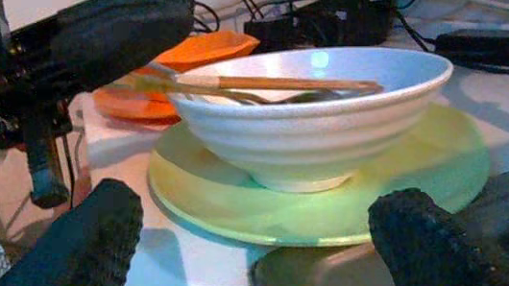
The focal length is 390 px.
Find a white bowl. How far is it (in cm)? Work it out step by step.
Location: (297, 148)
Endpoints: (191, 130), (425, 110)
Size in pixels = sqrt((425 - 191)^2 + (130 - 110)^2) = 235 px
Real size: about 11.3 cm
Distance = focal length * real size / size in pixels = 390 * 11.3 / 235 = 18.8 cm
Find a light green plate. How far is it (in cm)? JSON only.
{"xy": [440, 157], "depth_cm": 23.5}
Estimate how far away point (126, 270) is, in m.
0.089
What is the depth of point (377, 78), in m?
0.254
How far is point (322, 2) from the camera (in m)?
0.638
